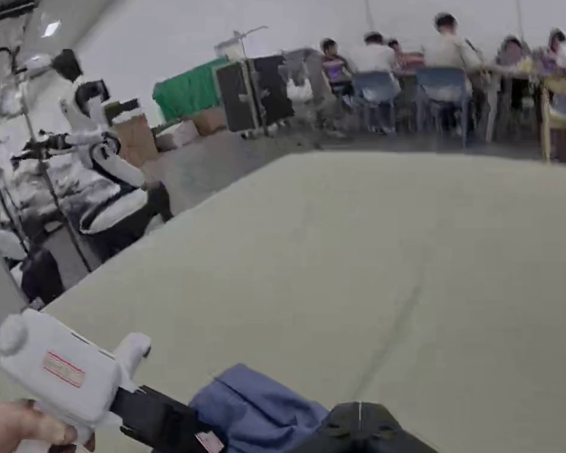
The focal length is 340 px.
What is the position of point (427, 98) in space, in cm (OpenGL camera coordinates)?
(126.7, 121.8, -281.6)

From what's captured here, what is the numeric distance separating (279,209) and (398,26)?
18.608 feet

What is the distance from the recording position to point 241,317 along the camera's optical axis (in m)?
0.589

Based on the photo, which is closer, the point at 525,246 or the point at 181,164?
the point at 525,246

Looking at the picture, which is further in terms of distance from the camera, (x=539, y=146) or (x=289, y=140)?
(x=289, y=140)

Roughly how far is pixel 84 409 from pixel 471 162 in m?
1.193

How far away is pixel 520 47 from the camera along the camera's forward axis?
3087mm

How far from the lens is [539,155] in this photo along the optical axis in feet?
7.915

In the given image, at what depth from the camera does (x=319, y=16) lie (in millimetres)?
5892

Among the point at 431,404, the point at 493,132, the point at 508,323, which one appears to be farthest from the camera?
the point at 493,132

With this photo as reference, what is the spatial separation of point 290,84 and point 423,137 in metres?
1.581

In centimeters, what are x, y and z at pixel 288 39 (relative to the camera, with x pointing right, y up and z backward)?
(-4.6, 389.8, -656.9)

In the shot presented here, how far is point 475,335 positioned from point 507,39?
177.76 inches

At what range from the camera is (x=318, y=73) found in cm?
363.4

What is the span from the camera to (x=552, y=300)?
0.404 meters

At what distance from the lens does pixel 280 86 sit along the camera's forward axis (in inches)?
218.92

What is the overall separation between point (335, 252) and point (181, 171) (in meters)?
4.548

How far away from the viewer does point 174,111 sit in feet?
29.382

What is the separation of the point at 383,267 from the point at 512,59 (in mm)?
3937

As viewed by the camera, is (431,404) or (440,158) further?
(440,158)

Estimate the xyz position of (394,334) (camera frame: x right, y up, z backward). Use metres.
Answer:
(0.157, -0.154, -0.451)

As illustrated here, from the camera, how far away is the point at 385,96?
3.259 m

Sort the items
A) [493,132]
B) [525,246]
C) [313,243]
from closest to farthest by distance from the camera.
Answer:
[525,246] → [313,243] → [493,132]
